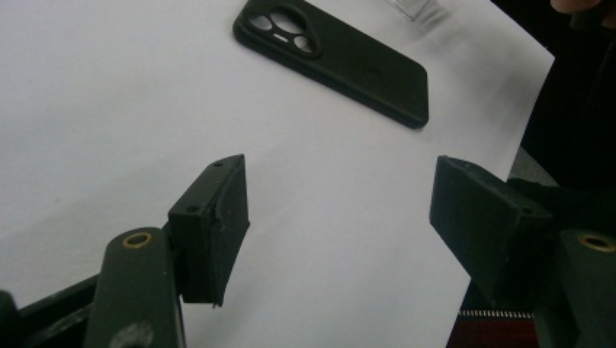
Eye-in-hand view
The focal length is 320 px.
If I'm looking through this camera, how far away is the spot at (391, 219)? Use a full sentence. The range from the camera to the spot at (391, 219) is 7.8 in.
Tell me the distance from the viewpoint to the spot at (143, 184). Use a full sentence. The image puts the spot at (143, 184) at a depth of 5.9 in.
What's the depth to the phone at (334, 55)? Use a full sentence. Along the camera's viewing axis, the phone at (334, 55) is 9.5 in out.
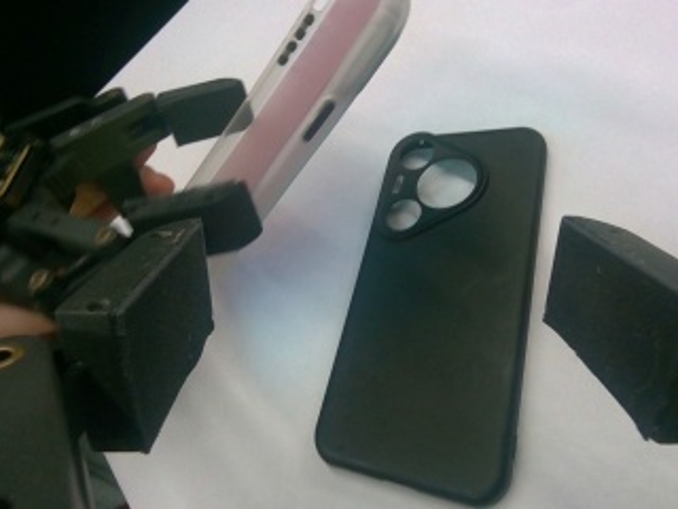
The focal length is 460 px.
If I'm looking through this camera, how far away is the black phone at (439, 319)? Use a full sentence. The range from the camera to the black phone at (439, 319) is 7.4 in.
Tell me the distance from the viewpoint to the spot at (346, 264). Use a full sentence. The image puts the spot at (346, 264) at a depth of 9.2 in.
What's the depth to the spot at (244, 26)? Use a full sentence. Along the camera's viewing axis, the spot at (244, 26) is 16.3 in out.
